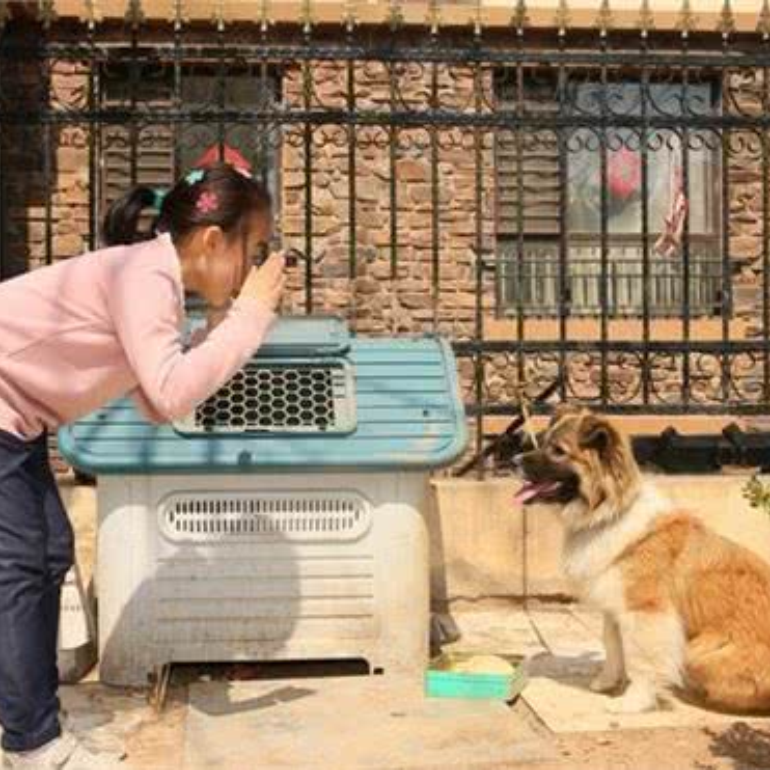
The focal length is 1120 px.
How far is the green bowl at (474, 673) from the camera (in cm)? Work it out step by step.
Edges: (424, 673), (523, 678)
Physical span ~ 36.7 cm
Span in pixels = sqrt((523 - 424)**2 + (678 - 673)**2) = 99 px
Distance = focal length * physical span / span in pixels = 1120 * 36.7 / 99 = 415.2 cm
